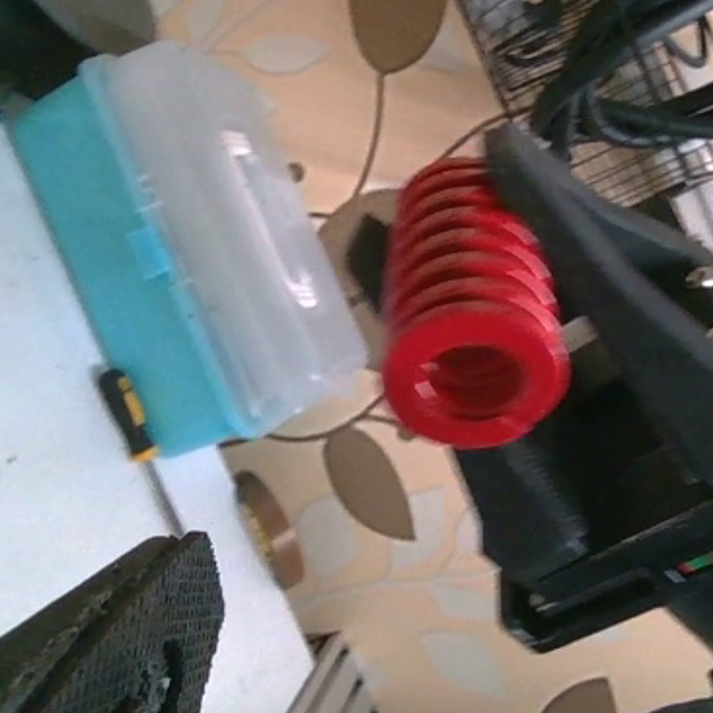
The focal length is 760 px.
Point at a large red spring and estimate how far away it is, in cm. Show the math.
Pixel: (474, 373)
Edge pixels: (384, 303), (556, 303)
Size in pixels = 556 − 384 = 172 px
Real size ≈ 2.8 cm
Depth = focal length × real size ÷ size in pixels = 760 × 2.8 ÷ 172 = 12.4 cm
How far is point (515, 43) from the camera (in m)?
0.47
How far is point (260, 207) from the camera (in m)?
0.52
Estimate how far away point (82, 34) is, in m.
0.50
